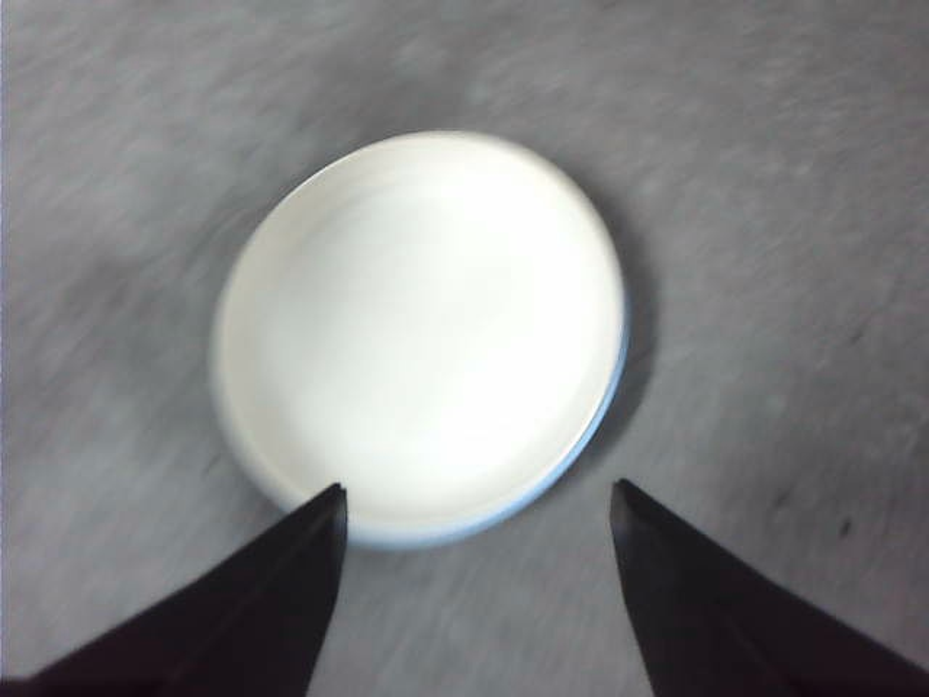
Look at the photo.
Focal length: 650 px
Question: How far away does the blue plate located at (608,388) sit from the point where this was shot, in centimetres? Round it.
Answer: The distance from the camera to the blue plate located at (608,388) is 28 cm.

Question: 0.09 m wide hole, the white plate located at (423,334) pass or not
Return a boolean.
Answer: false

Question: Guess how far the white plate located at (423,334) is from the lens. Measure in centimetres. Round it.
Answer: Along the camera's viewing axis, the white plate located at (423,334) is 33 cm out.

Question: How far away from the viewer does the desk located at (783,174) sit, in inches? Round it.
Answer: The depth of the desk located at (783,174) is 12 in.

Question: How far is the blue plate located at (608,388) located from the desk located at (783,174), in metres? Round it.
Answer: The blue plate located at (608,388) and the desk located at (783,174) sit about 0.14 m from each other.

